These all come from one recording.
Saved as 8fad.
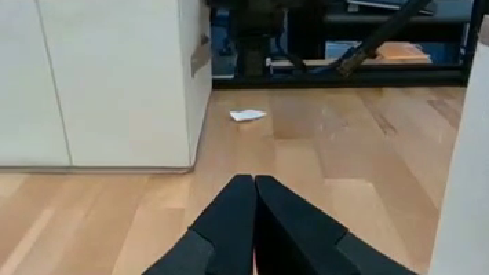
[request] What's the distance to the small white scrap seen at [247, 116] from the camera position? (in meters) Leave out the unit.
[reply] 0.653
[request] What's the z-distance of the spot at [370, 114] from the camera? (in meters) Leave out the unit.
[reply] 0.659
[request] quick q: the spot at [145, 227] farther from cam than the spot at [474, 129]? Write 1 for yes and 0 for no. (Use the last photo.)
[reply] 1
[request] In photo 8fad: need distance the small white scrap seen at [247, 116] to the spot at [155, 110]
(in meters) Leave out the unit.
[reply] 0.202
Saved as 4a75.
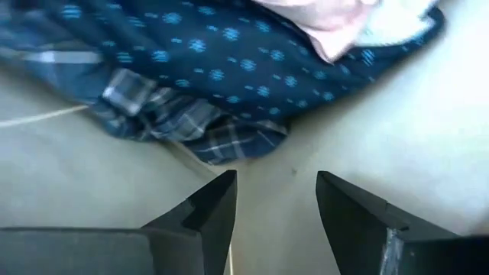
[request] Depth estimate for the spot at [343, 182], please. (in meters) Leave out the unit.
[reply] 0.087
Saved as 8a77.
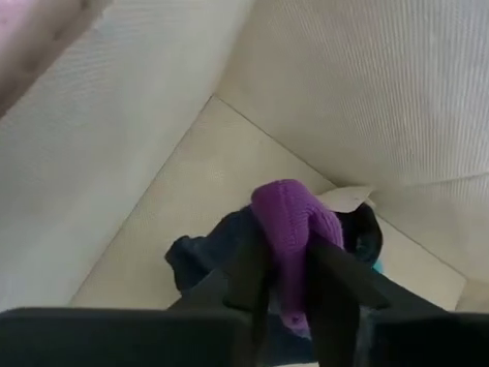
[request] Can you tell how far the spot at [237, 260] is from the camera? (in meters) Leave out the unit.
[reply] 0.079
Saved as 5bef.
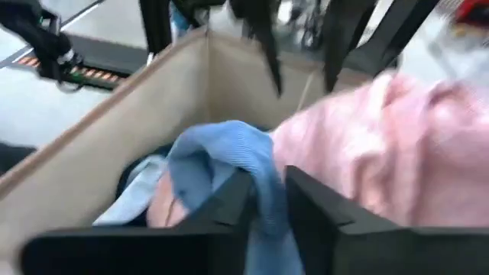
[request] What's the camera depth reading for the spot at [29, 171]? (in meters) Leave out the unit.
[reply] 0.169
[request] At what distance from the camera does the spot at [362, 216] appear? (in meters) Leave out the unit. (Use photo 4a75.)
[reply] 0.067
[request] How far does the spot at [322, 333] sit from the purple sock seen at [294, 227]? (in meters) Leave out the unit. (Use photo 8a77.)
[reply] 0.027
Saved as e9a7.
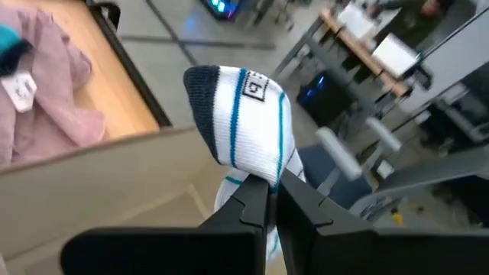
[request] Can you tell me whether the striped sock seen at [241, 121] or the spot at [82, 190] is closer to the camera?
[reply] striped sock seen at [241, 121]
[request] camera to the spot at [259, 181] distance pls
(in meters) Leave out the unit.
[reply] 0.089
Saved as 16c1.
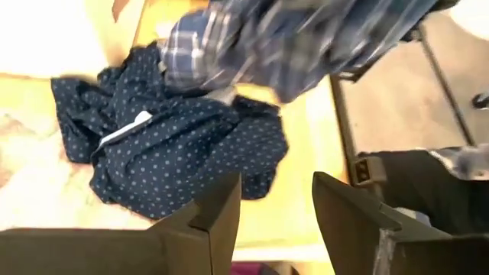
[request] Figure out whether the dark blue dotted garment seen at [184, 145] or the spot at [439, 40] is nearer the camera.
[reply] dark blue dotted garment seen at [184, 145]
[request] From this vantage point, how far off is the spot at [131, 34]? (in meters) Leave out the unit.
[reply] 0.470
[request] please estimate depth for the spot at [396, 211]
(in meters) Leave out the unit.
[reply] 0.067
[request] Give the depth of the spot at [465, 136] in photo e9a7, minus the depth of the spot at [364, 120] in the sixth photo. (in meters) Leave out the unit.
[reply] 0.871
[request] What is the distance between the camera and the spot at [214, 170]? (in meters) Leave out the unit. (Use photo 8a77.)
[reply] 0.268
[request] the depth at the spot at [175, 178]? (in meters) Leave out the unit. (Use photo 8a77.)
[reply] 0.260
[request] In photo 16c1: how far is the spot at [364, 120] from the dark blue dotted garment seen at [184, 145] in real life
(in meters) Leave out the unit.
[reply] 1.578
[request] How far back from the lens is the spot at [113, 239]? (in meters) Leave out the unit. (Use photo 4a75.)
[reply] 0.035
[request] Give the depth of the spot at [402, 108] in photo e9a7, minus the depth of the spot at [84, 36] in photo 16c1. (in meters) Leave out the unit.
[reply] 3.088
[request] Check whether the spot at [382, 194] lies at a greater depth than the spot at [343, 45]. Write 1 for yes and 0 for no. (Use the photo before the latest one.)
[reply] 0
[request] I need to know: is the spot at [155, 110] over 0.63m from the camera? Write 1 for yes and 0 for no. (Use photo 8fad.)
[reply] 0
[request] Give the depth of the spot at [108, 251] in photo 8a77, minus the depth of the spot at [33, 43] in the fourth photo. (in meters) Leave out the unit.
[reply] -0.201
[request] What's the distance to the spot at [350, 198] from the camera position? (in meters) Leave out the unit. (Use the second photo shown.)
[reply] 0.075
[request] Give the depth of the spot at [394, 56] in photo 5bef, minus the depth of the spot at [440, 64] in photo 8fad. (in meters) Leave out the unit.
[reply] -0.448
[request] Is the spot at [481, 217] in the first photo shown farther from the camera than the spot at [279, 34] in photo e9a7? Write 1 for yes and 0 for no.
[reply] 0
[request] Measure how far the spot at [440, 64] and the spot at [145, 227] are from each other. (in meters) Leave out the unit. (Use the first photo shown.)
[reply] 0.631
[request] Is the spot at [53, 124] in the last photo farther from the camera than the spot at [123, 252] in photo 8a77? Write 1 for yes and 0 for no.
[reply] 1
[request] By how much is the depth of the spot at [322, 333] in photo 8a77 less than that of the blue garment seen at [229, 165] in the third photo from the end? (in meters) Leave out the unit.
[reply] 0.030
